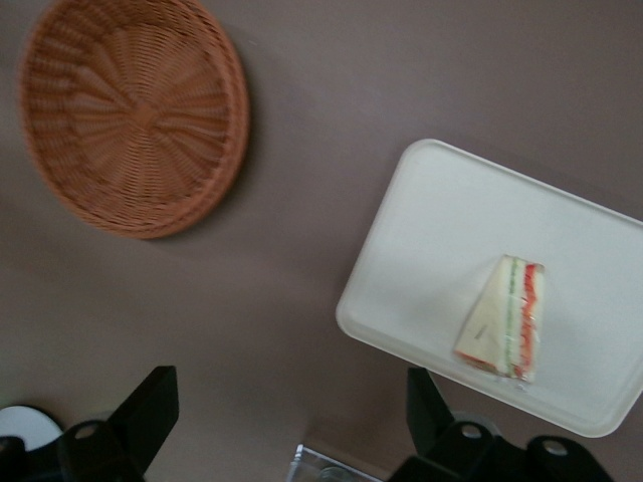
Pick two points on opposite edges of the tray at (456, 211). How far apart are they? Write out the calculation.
Physical size ≈ 26.6 cm
Edge pixels: (472, 388), (558, 189)
Size in pixels = sqrt((558 - 472)^2 + (388 - 189)^2) = 217 px
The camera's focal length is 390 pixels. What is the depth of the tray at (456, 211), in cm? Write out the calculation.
Distance from the camera = focal length * physical size / size in pixels = 390 * 26.6 / 217 = 47.8 cm
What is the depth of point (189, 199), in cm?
48.2
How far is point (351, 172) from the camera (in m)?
0.477
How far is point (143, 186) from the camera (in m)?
0.505
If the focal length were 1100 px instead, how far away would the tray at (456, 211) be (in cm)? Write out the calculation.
Distance from the camera = focal length * physical size / size in pixels = 1100 * 26.6 / 217 = 134.8 cm
